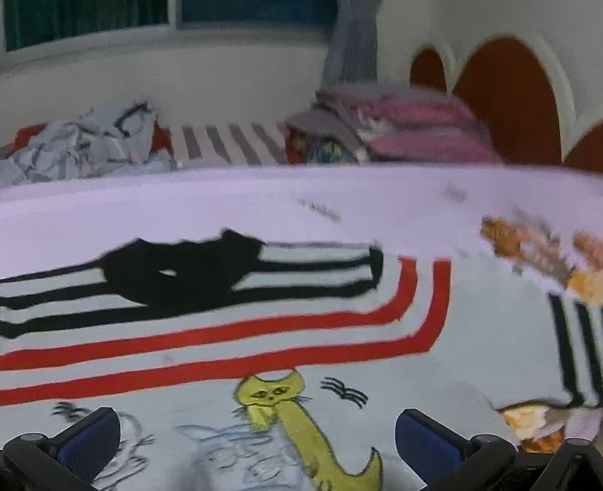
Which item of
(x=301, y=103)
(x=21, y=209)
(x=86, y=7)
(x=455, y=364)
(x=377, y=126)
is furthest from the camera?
(x=301, y=103)

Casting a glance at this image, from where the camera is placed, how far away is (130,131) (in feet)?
4.601

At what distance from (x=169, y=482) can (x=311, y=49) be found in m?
2.042

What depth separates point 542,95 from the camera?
1.220 m

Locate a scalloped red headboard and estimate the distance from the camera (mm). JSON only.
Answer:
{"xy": [512, 97], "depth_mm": 1356}

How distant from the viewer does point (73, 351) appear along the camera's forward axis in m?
0.284

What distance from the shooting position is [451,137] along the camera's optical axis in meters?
1.167

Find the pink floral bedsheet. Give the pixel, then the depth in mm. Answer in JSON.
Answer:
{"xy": [148, 204], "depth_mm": 507}

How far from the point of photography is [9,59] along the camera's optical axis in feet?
4.800

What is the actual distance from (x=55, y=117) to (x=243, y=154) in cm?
95.1

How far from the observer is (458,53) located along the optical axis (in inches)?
65.88

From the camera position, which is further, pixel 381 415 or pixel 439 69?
pixel 439 69

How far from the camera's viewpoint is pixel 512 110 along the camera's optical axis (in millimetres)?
1366

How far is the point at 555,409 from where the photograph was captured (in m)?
0.281

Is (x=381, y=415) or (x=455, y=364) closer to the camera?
(x=381, y=415)

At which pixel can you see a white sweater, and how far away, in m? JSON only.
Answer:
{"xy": [170, 372], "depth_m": 0.281}

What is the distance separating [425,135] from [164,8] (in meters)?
1.355

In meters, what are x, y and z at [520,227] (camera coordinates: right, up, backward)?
(0.319, 0.036, -0.551)

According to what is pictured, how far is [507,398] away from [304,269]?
221mm

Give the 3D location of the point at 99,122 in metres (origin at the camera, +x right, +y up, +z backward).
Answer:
(-0.723, 0.477, -1.363)
